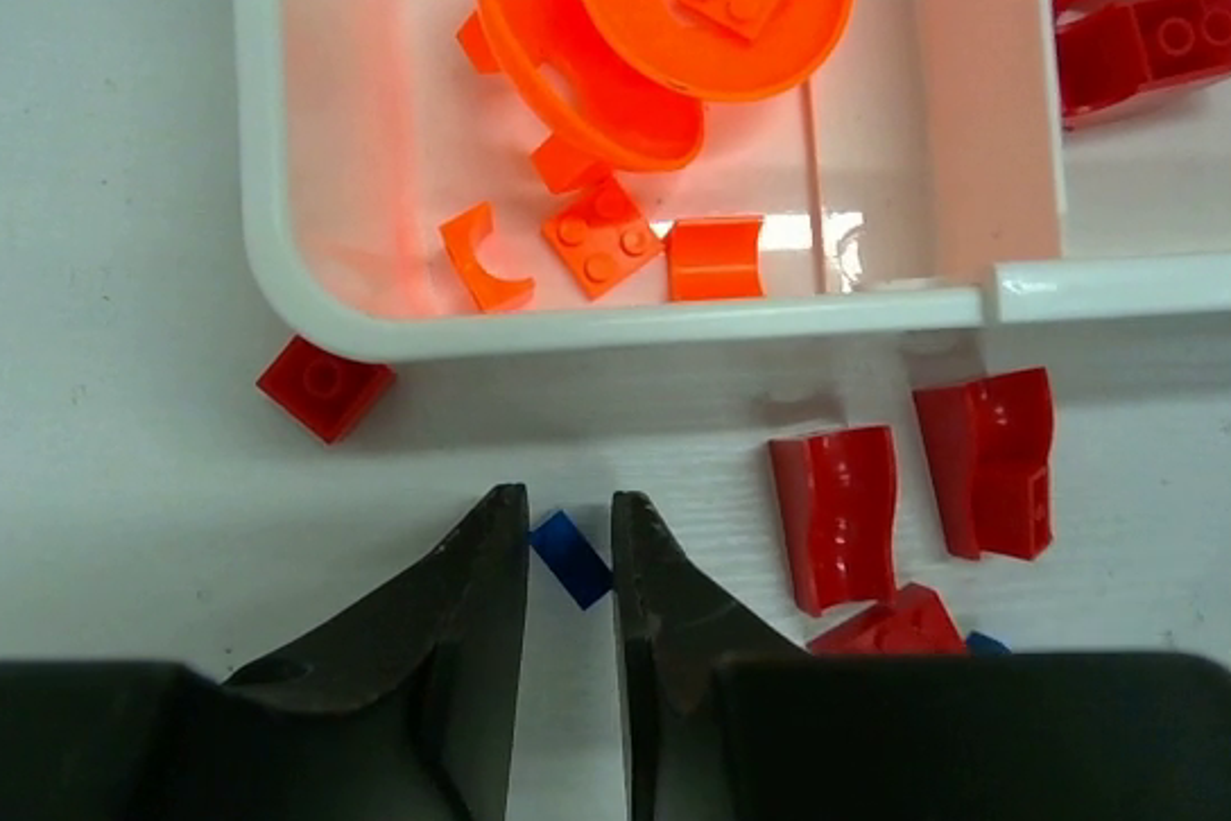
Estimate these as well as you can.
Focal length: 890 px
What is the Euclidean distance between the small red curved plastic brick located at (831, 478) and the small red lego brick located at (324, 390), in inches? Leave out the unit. 3.4
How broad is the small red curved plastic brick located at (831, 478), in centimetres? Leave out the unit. 1.9
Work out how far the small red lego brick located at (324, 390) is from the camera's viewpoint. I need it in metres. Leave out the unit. 0.149
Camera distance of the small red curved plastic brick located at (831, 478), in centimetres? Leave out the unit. 15.1
